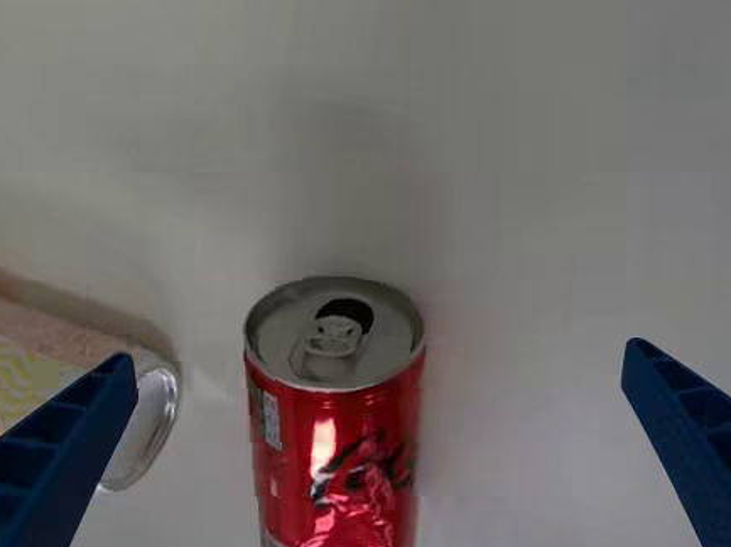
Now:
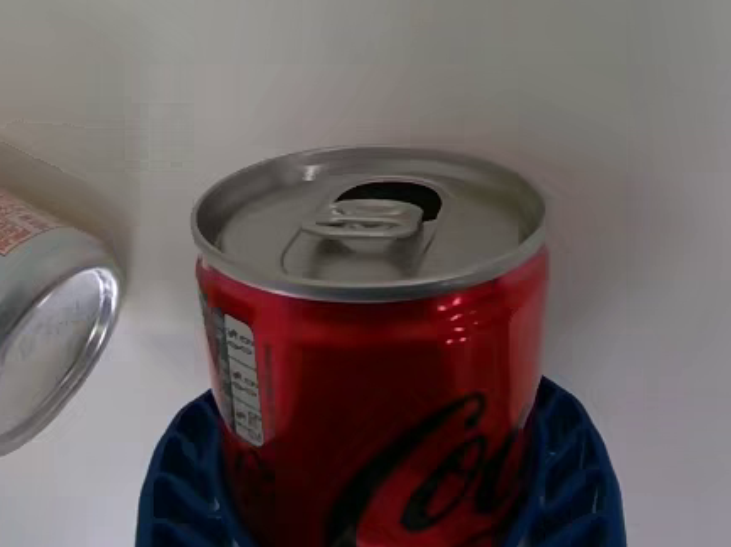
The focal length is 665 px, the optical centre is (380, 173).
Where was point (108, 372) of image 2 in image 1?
[184, 433]
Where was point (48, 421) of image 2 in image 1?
[147, 467]
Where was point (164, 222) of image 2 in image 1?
[193, 333]
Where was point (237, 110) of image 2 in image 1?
[215, 264]
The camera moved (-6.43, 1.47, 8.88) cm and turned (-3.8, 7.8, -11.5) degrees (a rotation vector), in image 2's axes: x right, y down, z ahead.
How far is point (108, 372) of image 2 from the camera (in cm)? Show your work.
Match in image 1: (184, 433)
Lens distortion: small
With the camera's turn undone = (184, 433) rotated by (3.8, -7.8, 11.5) degrees = (41, 342)
Shift in x = 41 - 108 = -67 px
Pixels from centre = 41 - 380 = -339 px
Depth = (focal length * move right - pixels from centre * move ahead) / shift = (665 * (-6.43) - (-339) * 8.88) / (-67) = (-4275.95 - (-3010.32)) / (-67) = -1265.63 / (-67) = 18.9 cm
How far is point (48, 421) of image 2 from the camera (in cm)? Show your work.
Match in image 1: (147, 467)
Lens distortion: small
With the camera's turn undone = (147, 467) rotated by (3.8, -7.8, 11.5) degrees = (-6, 370)
Shift in x = -6 - 48 = -54 px
Pixels from centre = -6 - 380 = -386 px
Depth = (focal length * move right - pixels from centre * move ahead) / shift = (665 * (-6.43) - (-386) * 8.88) / (-54) = (-4275.95 - (-3427.68)) / (-54) = -848.27 / (-54) = 15.7 cm
